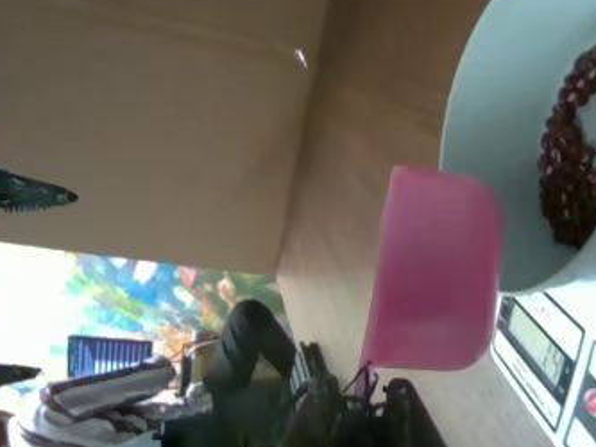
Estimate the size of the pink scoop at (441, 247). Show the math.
Real size ~ 3.7 cm
Endpoints: (423, 368), (452, 174)
Size in pixels = sqrt((452 - 423)**2 + (368 - 174)**2) = 196 px
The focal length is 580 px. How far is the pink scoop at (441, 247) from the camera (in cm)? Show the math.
Distance = focal length * real size / size in pixels = 580 * 3.7 / 196 = 10.9 cm
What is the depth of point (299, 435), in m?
0.072
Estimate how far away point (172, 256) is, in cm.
103.3
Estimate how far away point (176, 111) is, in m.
0.964
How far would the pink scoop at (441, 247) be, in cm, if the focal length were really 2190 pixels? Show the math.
Distance = focal length * real size / size in pixels = 2190 * 3.7 / 196 = 41.3 cm
